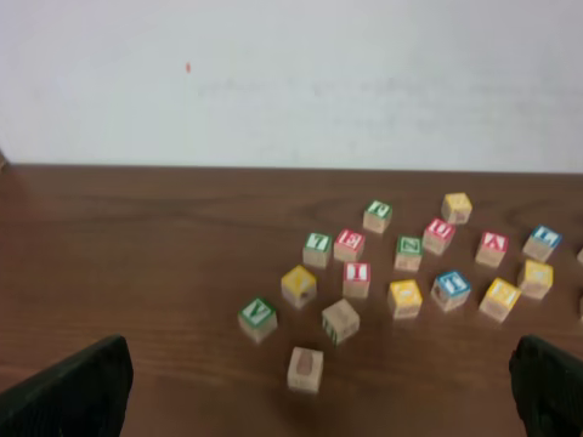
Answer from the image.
A gripper closing on the cube at pixel (340, 316) needs an opening of about 0.036 m.
For the block at pixel (305, 370), the width is 0.031 m.
From the lens, the cube at pixel (340, 316) is about 0.421 m away.
The depth of the block at pixel (305, 370) is 0.380 m.
